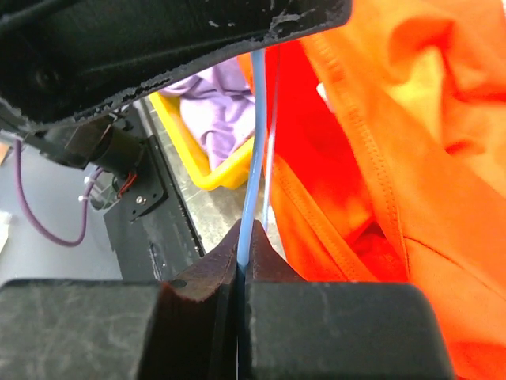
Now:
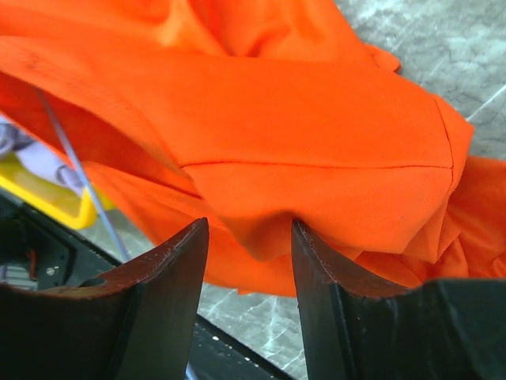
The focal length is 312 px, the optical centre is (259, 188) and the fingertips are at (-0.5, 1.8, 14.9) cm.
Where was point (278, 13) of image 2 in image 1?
[485, 133]
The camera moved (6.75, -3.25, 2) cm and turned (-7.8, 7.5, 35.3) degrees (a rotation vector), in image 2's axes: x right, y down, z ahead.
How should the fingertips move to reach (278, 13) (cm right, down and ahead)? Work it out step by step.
Match in image 1: (485, 133)
Lens distortion: small
Corrected for the turn = (485, 133) rotated by (7.8, -7.5, -35.3) degrees = (359, -13)
Shift in x = 359 - 278 = 81 px
Pixels from centre = 359 - 259 = 100 px
Depth = (focal length * move right - pixels from centre * move ahead) / shift = (312 * 6.75 - 100 * 2) / 81 = (2106 - 200) / 81 = 1906 / 81 = 23.5 cm
Right of the camera: about 1.5 cm
Down from the camera: about -13.3 cm
From the fingertips = (right, down, depth) - fingertips = (1.5, -13.3, 23.5) - (-0.5, 1.8, 14.9) = (2.0, -15.1, 8.6) cm
Between the fingers? no
